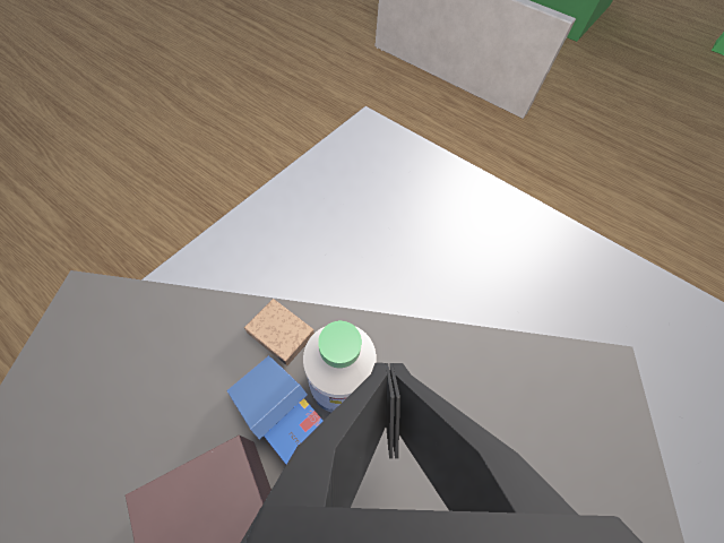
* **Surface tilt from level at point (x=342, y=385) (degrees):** 58
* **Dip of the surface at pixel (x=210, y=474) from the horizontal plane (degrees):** 0
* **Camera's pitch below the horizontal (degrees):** 60
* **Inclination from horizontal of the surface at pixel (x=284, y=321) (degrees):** 0
